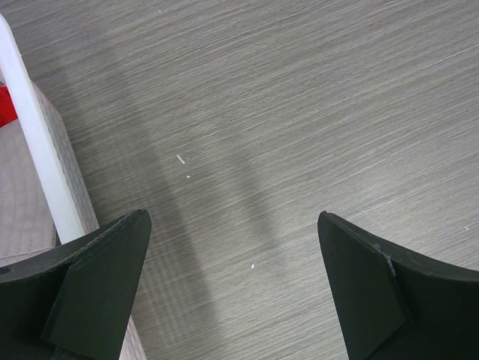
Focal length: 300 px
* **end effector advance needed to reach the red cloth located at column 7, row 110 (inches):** 4.4
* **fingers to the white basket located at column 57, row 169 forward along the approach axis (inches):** 1.2
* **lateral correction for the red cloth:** left
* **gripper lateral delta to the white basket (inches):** left by 3.9
